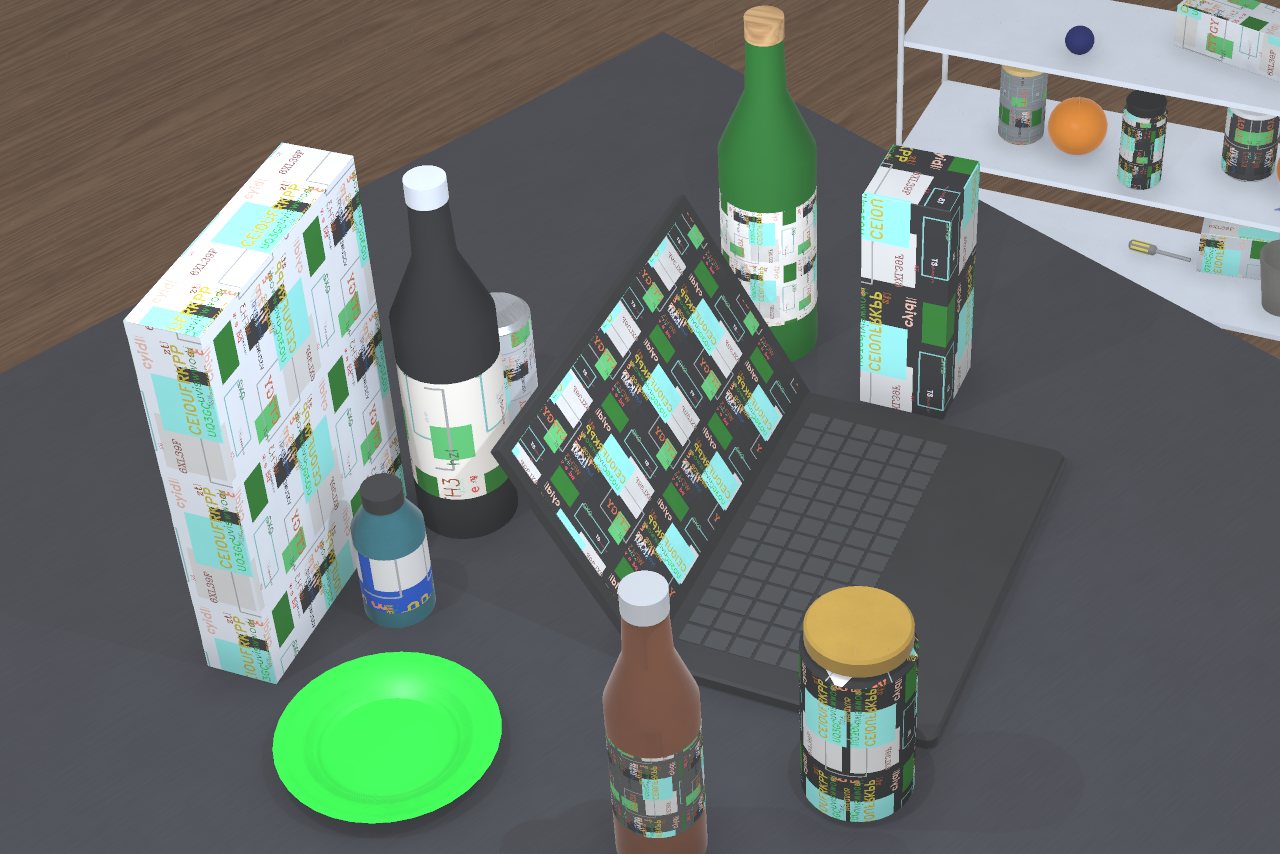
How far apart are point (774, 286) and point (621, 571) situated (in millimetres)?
323

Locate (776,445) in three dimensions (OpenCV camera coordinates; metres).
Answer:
(0.105, 0.014, 1.821)

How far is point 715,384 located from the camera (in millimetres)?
1778

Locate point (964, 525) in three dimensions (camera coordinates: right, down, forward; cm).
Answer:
(23.9, 7.2, 174.2)

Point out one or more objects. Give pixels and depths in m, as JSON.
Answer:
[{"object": "jar", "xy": [858, 703], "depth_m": 1.469}]

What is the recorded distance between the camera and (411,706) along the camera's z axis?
164.4 cm

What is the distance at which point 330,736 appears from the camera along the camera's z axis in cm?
162.7

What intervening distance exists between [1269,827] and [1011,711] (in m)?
0.188

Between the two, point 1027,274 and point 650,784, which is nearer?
point 650,784

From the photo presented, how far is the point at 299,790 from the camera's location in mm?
1577

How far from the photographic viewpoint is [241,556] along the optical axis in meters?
1.594

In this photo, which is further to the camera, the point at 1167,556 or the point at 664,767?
the point at 1167,556

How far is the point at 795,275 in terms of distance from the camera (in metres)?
1.864

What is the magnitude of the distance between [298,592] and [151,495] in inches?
8.65

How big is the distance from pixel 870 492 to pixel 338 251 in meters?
0.442

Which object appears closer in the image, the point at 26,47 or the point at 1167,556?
the point at 1167,556

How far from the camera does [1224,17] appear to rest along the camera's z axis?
3.192 metres

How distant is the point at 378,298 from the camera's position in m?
2.012
